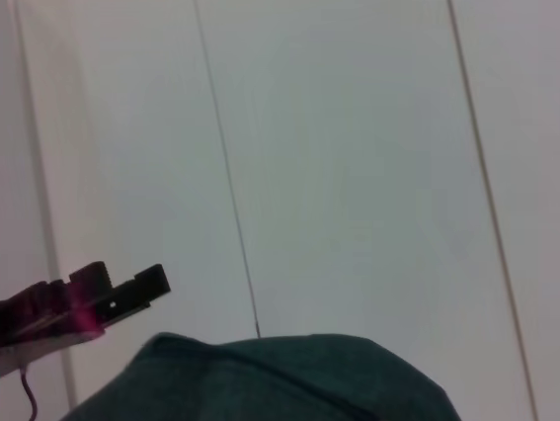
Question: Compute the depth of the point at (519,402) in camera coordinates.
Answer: 20 inches

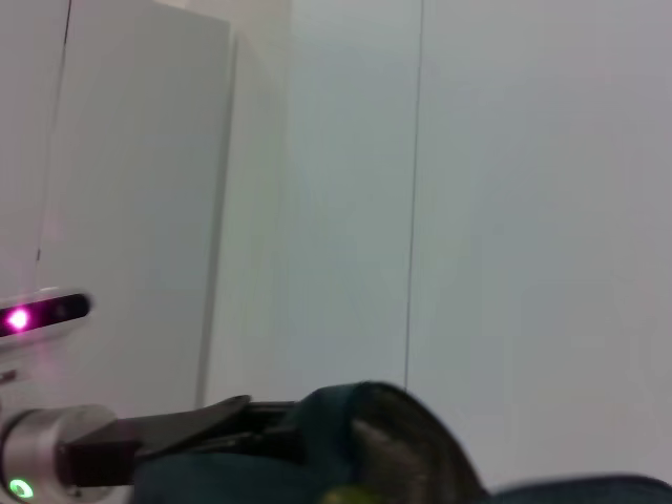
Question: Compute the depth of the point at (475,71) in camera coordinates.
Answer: 26 inches

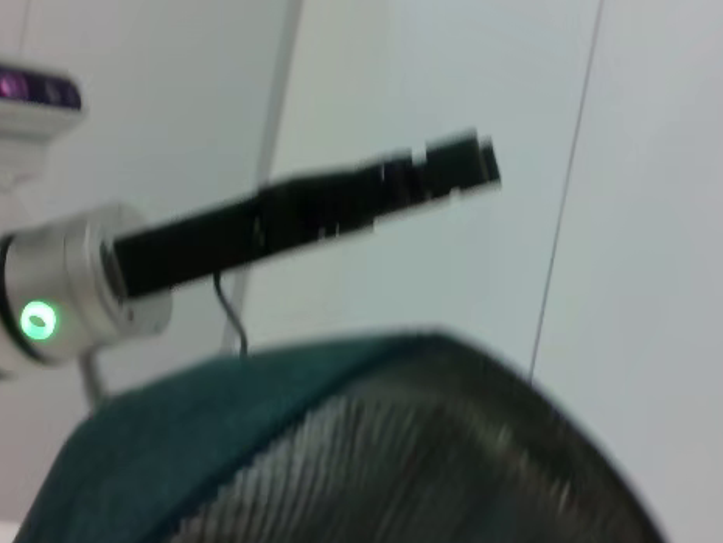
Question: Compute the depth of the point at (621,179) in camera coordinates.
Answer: 24 inches

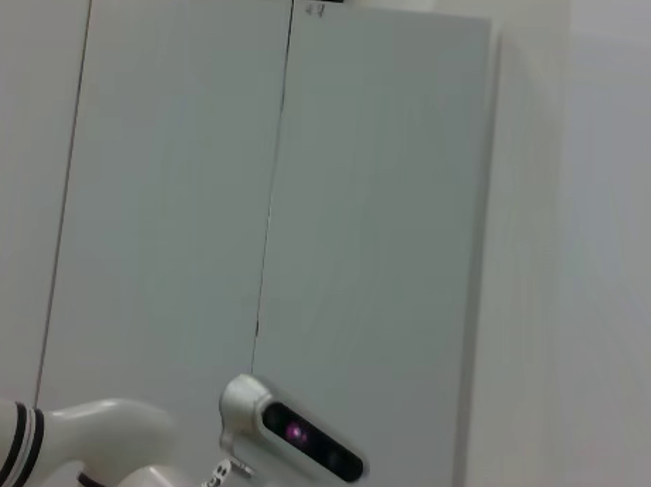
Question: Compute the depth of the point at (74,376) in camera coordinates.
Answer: 53 inches

